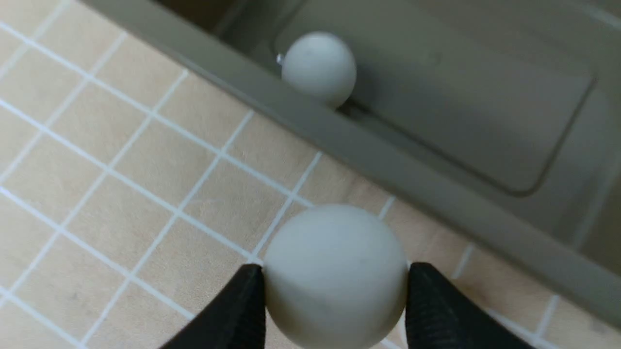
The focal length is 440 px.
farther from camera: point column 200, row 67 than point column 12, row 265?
no

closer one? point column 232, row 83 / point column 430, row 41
point column 232, row 83

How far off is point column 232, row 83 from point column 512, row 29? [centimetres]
19.6 centimeters

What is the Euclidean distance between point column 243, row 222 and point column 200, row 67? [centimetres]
9.9 centimeters

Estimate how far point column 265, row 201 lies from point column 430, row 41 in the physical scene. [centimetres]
14.0 centimeters

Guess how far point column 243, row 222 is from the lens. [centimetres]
23.7 centimeters

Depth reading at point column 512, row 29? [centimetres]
27.2 centimeters

